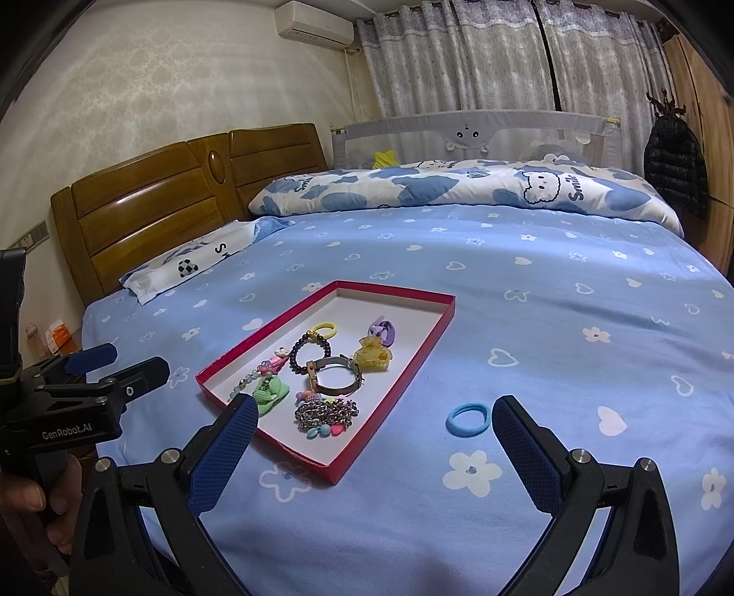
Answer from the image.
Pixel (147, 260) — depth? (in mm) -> 902 mm
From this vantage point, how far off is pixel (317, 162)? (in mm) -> 1640 mm
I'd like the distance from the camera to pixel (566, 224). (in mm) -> 649 mm
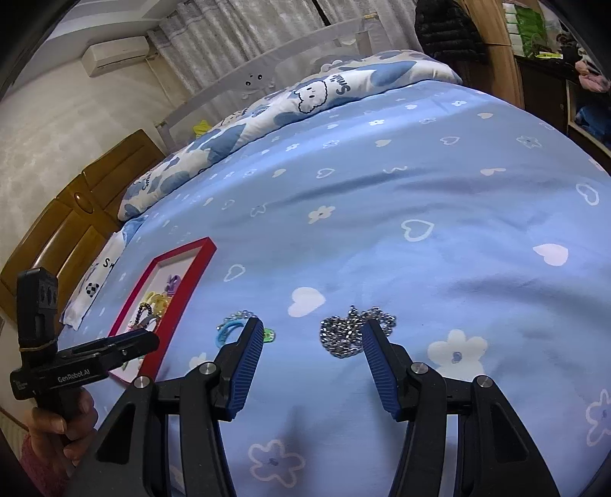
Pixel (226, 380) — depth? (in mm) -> 70 mm
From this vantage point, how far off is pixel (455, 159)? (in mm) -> 268 mm
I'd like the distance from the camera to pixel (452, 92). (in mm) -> 472 mm
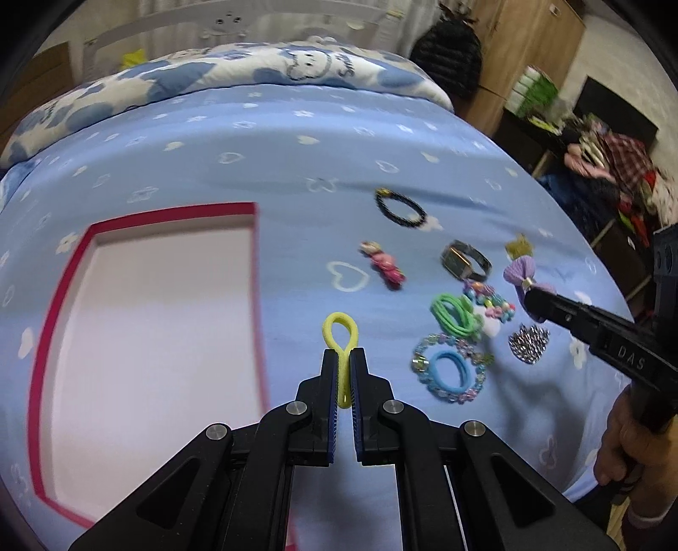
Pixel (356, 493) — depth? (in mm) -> 113 mm
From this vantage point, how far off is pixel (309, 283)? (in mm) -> 200 mm
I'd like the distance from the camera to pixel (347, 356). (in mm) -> 118 mm
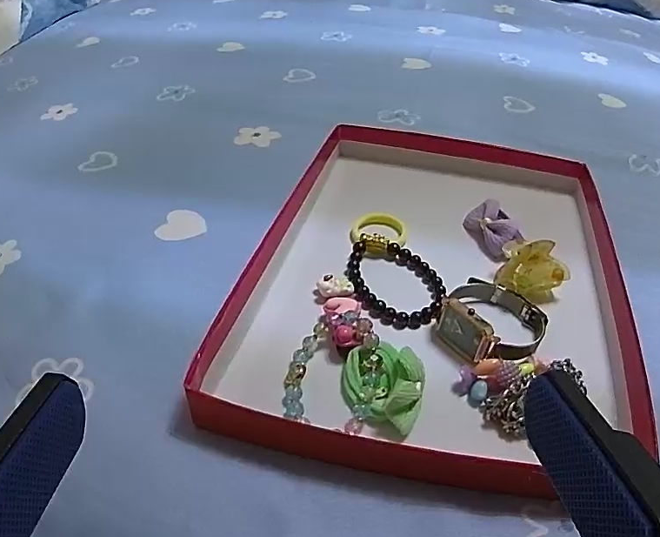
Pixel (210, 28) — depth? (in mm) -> 756 mm
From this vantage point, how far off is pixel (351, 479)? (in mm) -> 244 mm
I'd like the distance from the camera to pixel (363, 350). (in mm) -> 293 mm
